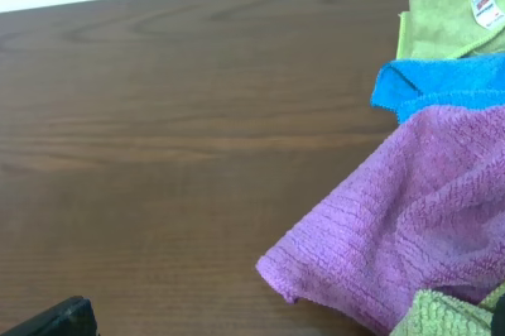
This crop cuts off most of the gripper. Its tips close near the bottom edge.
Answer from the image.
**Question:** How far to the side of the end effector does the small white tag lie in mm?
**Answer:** right by 165

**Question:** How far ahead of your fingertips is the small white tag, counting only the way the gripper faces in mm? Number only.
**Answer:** 292

